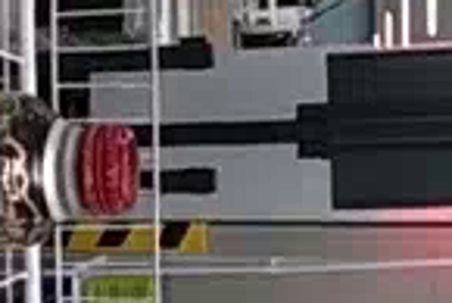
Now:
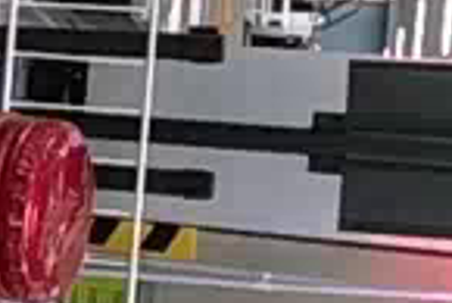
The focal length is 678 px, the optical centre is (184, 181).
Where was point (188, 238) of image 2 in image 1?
[198, 234]
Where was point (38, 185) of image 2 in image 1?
[125, 158]
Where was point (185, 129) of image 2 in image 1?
[187, 132]
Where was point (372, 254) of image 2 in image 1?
[367, 231]
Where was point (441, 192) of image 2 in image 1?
[419, 165]
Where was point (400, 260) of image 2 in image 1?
[397, 234]
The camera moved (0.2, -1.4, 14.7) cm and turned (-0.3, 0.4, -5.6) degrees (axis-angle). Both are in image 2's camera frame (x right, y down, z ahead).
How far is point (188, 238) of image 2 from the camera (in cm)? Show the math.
In image 1: (198, 234)
Lens distortion: small
Corrected for the turn = (198, 234) rotated by (0.3, -0.4, 5.6) degrees = (188, 231)
Disparity in y = 231 - 238 = -7 px, too small to triangulate
Estimated depth ≈ 198.2 cm
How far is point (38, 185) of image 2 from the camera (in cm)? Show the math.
In image 1: (125, 158)
Lens distortion: small
Corrected for the turn = (125, 158) rotated by (0.3, -0.4, 5.6) degrees = (123, 149)
Disparity in x = 123 - 38 = 85 px
Pixels from centre = 123 - 184 = -61 px
Depth = (focal length * move right - pixels from centre * move ahead) / disparity = (678 * 0.2 - (-61) * 14.7) / 85 = (135.6 - (-896.7)) / 85 = 1032.3 / 85 = 12.1 cm
